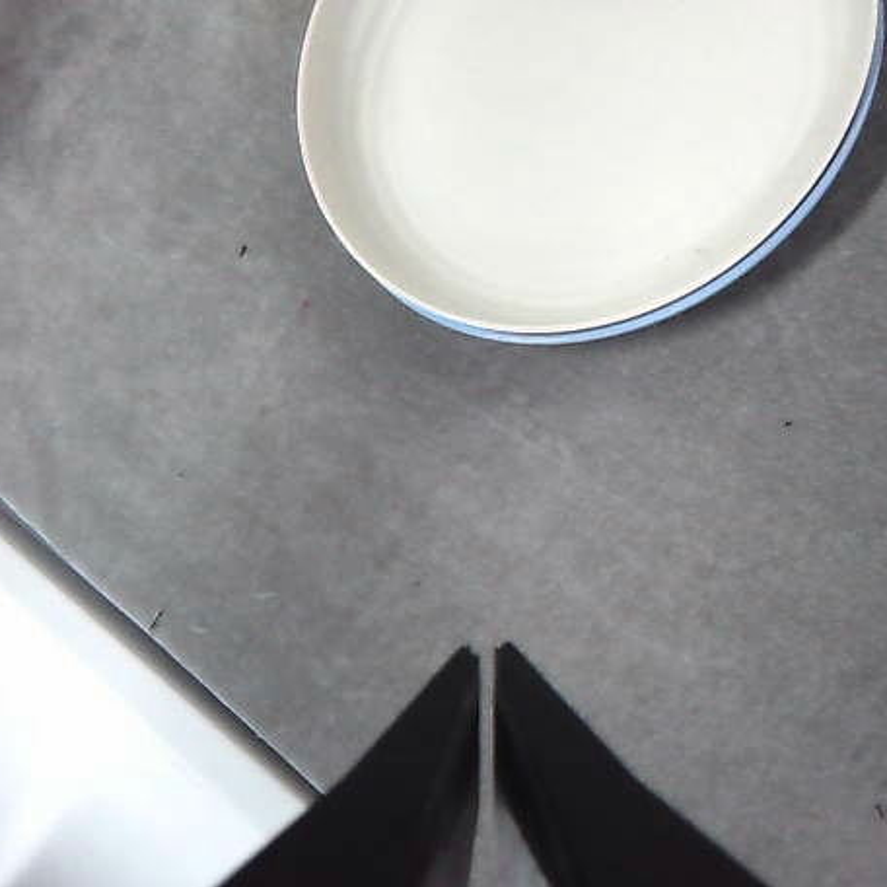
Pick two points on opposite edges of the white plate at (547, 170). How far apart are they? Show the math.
Real size ≈ 18.9 cm
Edge pixels: (308, 170), (835, 170)
Apparent size = 835 − 308 = 527 px
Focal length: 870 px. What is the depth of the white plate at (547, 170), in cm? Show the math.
Depth = focal length × real size / apparent size = 870 × 18.9 / 527 = 31.2 cm
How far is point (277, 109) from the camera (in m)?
0.386
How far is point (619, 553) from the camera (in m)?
0.293
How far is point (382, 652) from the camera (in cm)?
31.6
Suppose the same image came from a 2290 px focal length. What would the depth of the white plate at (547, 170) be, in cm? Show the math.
Depth = focal length × real size / apparent size = 2290 × 18.9 / 527 = 82.1 cm
